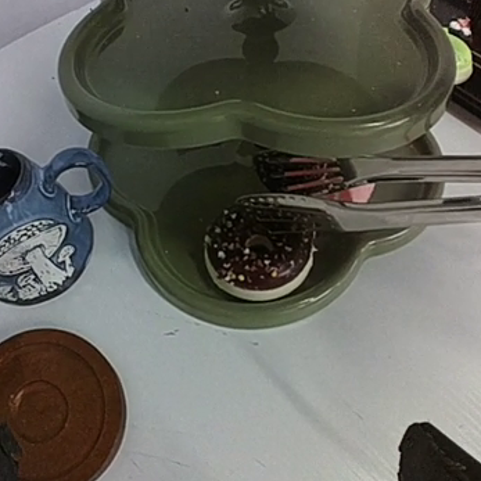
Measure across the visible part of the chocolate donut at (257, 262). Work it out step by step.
Real size ≈ 6.8 cm
Edge pixels: (204, 249), (312, 259)
Size in pixels = √((312 − 204)² + (259 − 249)²) = 108 px
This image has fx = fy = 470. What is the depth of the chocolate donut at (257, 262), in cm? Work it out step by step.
Distance from the camera = focal length × real size ÷ size in pixels = 470 × 6.8 ÷ 108 = 29.6 cm
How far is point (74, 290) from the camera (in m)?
0.318
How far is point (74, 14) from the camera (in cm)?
54.7
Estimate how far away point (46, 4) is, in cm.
54.5
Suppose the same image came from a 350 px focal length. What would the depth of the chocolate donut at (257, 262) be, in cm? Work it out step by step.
Distance from the camera = focal length × real size ÷ size in pixels = 350 × 6.8 ÷ 108 = 22.0 cm
